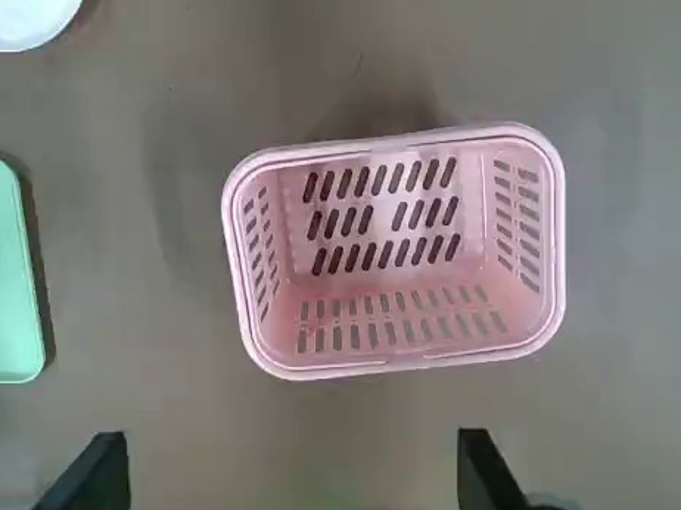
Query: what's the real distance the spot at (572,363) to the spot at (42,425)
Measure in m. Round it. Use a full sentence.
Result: The spot at (572,363) and the spot at (42,425) are 0.63 m apart.
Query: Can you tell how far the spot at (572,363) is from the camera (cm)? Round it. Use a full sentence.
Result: From the lens, the spot at (572,363) is about 66 cm away.
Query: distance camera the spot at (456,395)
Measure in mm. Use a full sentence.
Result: The depth of the spot at (456,395) is 675 mm.
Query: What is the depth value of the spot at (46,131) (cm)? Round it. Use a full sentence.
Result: The distance between the lens and the spot at (46,131) is 59 cm.
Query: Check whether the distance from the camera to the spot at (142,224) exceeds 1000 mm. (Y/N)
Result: N
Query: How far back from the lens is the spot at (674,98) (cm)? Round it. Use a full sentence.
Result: The spot at (674,98) sits 58 cm from the camera.
